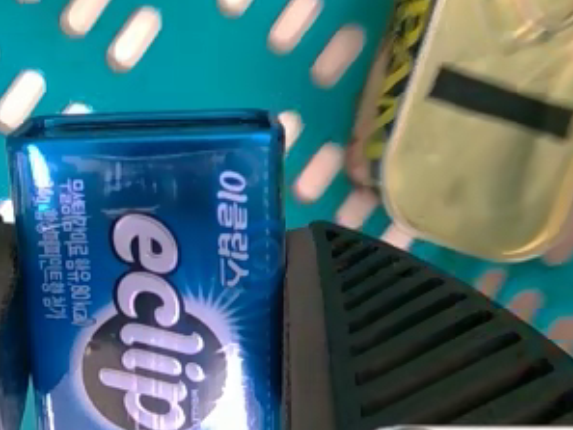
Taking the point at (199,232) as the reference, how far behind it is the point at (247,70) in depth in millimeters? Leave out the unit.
132
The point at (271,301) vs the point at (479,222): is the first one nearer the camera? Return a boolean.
true
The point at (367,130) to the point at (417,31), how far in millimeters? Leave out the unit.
35
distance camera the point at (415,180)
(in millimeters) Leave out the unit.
208
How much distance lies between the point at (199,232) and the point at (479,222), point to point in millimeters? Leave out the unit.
123
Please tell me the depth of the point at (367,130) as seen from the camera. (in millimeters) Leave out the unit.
229
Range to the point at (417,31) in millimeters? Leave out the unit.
207
